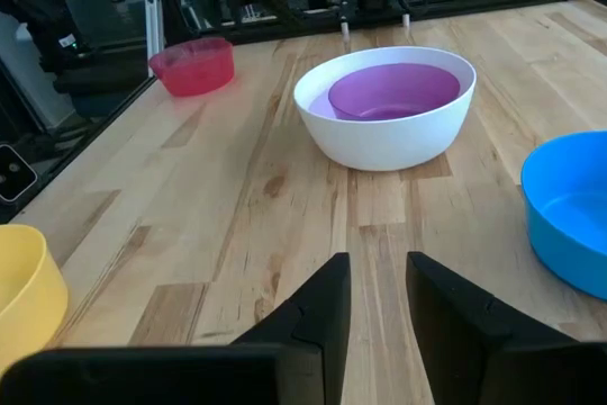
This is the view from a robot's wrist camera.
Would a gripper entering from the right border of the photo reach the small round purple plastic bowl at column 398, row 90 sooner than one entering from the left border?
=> yes
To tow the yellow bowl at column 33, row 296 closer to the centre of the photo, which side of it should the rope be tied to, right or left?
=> right
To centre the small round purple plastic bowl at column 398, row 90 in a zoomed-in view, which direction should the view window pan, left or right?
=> right
